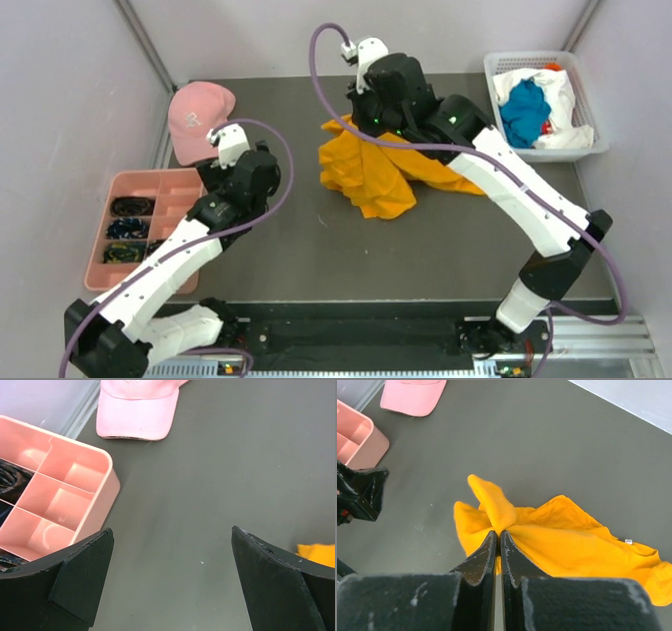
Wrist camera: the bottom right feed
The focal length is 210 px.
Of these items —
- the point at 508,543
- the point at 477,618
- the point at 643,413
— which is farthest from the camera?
the point at 643,413

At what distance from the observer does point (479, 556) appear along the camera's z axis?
9.4cm

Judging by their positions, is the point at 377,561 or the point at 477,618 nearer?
the point at 477,618

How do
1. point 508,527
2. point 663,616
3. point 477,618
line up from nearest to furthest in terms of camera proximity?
point 477,618 → point 508,527 → point 663,616

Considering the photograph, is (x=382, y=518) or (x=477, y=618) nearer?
(x=477, y=618)

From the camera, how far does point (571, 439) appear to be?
0.515 metres

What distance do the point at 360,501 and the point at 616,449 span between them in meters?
0.540

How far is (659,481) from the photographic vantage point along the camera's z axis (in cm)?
49.0

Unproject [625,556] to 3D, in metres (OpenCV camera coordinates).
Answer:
(0.259, 0.105, 0.435)

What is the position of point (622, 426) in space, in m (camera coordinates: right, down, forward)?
(0.301, -0.206, 0.517)

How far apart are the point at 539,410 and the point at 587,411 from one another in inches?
4.95

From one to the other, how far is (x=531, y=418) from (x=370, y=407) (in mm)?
434

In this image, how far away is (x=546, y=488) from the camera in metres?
0.495

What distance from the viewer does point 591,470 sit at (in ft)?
1.638

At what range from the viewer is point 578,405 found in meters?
0.530

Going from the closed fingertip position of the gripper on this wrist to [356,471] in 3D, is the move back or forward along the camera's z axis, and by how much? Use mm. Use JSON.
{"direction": "forward", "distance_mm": 88}

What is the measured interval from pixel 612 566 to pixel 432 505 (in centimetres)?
42.9

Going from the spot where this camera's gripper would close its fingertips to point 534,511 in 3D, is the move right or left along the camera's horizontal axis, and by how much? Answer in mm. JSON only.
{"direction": "right", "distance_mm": 73}

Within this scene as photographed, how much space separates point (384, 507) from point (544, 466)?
406 millimetres

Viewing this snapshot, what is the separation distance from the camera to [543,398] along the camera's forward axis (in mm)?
536

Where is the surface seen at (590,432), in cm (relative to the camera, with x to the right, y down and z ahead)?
(21.8, -18.8, 51.6)

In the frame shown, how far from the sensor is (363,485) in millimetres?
250

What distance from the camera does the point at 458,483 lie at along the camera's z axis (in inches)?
19.82

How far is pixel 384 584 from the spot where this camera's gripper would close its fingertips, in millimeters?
118

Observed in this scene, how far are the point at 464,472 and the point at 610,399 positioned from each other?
42.0cm

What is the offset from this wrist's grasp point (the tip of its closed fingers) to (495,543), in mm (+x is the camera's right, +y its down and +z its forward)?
(-1, 1, -32)
